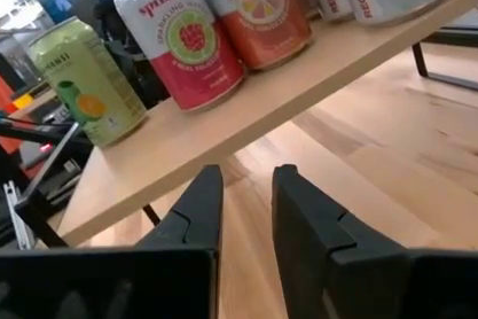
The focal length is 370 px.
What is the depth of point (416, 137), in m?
0.377
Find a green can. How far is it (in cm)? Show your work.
Pixel: (69, 54)
Endpoints: (51, 29), (127, 134)
Apparent size = √((127 − 51)² + (134 − 29)²) = 130 px
Physical size ≈ 12.5 cm
Depth = focal length × physical size ÷ apparent size = 370 × 12.5 ÷ 130 = 35.6 cm
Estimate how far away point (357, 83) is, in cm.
55.1
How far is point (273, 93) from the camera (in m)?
0.272
